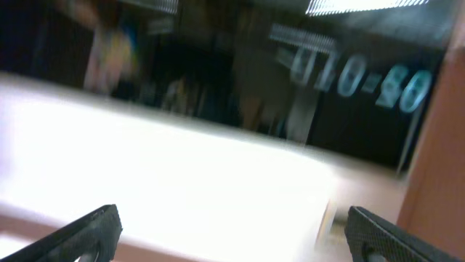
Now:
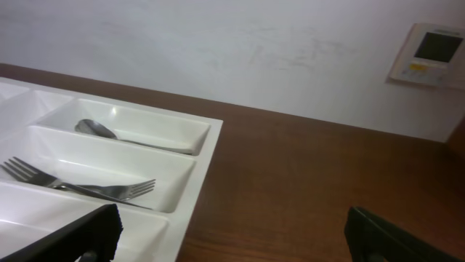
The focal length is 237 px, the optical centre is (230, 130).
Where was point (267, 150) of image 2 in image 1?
out of view
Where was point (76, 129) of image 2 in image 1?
out of view
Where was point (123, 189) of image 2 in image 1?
out of view
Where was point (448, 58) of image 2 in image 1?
hidden
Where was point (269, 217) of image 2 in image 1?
out of view
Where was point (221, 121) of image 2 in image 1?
out of view
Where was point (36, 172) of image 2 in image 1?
out of view
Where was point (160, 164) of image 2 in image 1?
out of view
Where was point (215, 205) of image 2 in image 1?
out of view
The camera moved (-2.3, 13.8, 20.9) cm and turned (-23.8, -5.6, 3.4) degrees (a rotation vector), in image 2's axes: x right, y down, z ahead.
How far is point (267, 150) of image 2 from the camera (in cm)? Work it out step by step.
Same point in image 1: out of view, so can't triangulate
Depth ≈ 46.1 cm
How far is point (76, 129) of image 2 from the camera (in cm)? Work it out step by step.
Same point in image 1: out of view, so can't triangulate
Depth ≈ 39.4 cm
